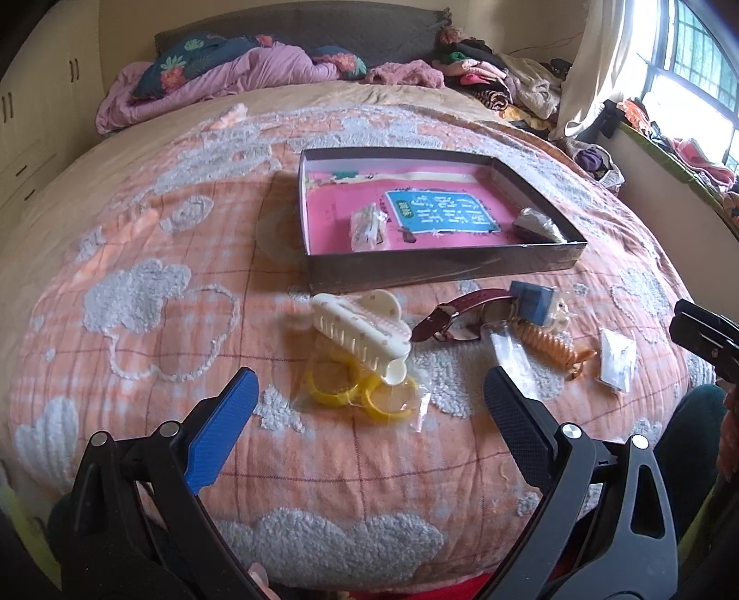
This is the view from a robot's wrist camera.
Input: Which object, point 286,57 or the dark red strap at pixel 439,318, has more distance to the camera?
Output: point 286,57
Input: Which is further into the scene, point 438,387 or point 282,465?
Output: point 438,387
